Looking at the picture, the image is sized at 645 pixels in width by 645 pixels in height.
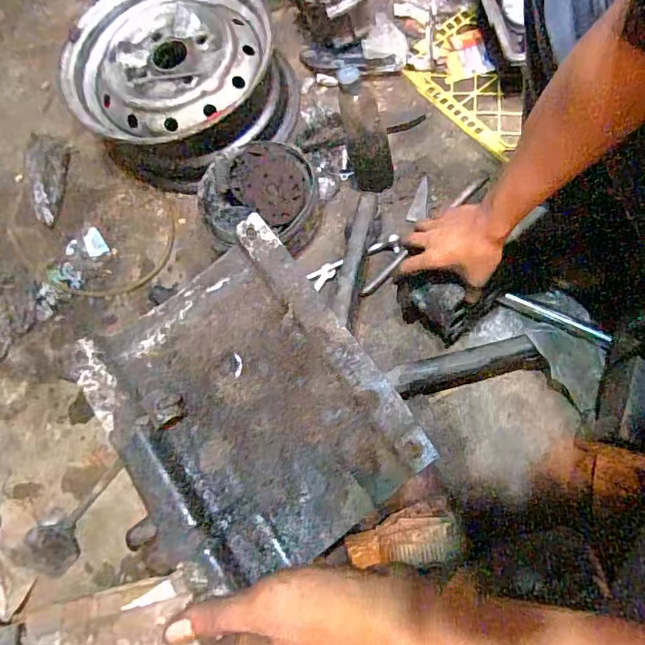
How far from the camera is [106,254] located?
917 mm

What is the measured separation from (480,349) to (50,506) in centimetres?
66.6

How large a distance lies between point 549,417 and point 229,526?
1.645 ft

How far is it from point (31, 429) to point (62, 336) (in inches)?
5.74

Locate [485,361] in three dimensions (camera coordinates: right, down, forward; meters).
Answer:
(0.228, 0.052, 0.649)

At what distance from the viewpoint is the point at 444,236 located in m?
0.571

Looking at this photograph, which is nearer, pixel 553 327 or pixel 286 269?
pixel 286 269

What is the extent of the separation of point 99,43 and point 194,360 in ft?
2.387

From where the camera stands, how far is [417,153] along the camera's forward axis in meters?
0.834

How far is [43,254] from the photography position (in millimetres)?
939

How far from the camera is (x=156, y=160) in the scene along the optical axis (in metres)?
0.916

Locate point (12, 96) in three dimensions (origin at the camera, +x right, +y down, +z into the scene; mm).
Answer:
(-578, -440, 1045)

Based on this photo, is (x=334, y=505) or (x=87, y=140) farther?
(x=87, y=140)

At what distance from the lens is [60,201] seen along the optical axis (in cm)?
94.8

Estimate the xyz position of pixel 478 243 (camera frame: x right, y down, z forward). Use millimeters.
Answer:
(184, -92, 540)

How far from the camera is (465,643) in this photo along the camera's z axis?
24.0 centimetres

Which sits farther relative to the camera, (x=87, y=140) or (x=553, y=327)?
(x=87, y=140)

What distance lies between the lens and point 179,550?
350mm

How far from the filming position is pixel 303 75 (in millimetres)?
914

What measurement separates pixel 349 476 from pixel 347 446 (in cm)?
2.0

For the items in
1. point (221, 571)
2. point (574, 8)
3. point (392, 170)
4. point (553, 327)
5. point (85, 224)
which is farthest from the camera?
point (85, 224)

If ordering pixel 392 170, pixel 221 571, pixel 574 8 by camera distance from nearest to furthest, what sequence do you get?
pixel 221 571, pixel 574 8, pixel 392 170

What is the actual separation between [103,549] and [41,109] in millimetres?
798
